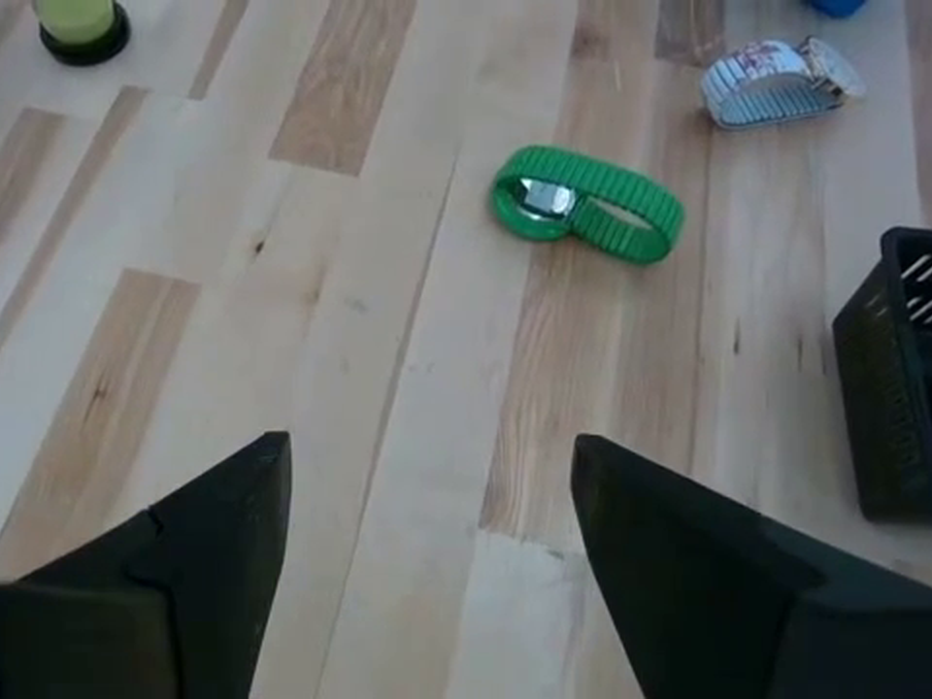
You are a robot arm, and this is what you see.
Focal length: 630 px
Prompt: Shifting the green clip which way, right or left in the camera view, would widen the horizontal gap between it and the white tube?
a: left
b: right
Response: a

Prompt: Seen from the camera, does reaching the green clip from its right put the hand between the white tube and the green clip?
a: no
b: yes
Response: b

